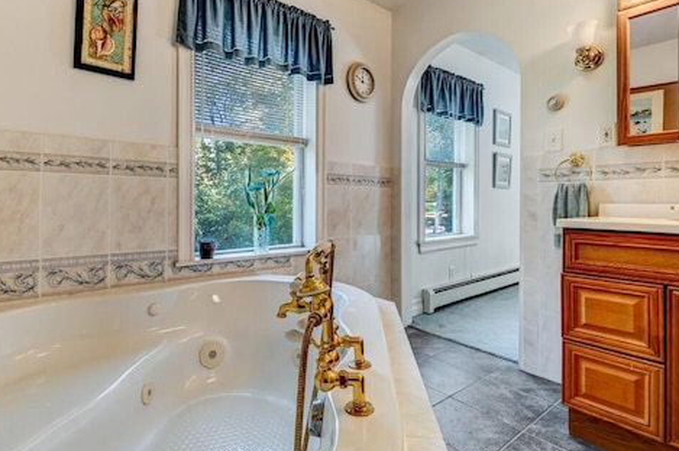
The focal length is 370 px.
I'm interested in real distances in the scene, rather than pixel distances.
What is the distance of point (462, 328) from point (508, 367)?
650mm

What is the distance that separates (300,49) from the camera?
2.17 m

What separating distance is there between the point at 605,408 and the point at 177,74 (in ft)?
7.64

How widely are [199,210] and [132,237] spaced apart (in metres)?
0.41

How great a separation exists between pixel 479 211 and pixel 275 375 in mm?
2959

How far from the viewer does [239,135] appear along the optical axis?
207cm

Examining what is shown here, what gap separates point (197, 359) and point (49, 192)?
3.05ft

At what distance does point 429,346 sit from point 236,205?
1572 millimetres

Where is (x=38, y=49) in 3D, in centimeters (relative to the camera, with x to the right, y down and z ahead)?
(-122, -71, 135)

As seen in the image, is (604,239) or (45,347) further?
(604,239)

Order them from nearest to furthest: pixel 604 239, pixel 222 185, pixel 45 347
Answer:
pixel 45 347, pixel 604 239, pixel 222 185

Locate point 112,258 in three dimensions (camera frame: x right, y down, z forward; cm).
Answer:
(-103, 14, 161)

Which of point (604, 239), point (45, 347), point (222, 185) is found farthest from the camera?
point (222, 185)

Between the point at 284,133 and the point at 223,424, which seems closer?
the point at 223,424

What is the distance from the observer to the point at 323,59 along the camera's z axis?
90.2 inches

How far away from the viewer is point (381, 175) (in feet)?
9.30

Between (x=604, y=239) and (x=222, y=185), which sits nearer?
(x=604, y=239)

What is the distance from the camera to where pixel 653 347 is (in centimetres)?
146

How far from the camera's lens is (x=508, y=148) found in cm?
432

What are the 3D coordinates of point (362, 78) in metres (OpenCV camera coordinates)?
(0.16, -1.07, 2.63)

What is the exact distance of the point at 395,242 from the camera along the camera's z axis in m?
2.92

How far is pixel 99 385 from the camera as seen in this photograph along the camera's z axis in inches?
49.6

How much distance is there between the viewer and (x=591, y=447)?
1655 mm
